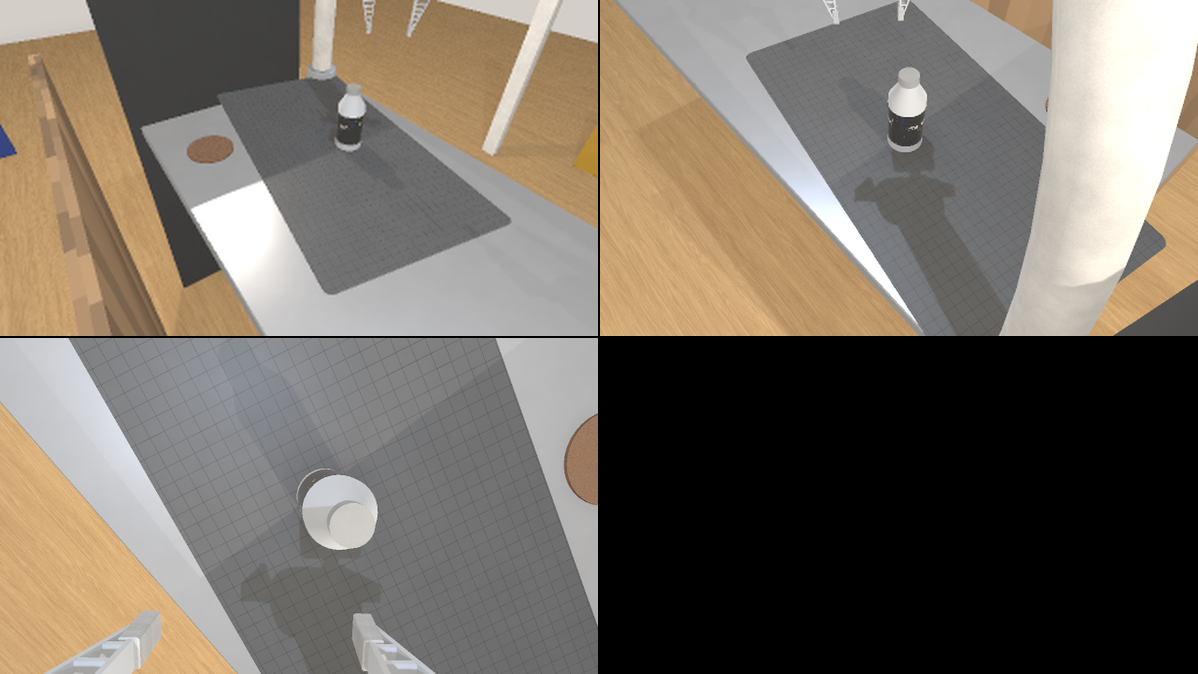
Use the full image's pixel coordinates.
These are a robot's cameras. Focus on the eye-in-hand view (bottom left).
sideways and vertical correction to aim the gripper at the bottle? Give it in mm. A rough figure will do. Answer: 42 millimeters right / 24 millimeters up.
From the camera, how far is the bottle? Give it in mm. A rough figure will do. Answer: Around 227 millimeters.
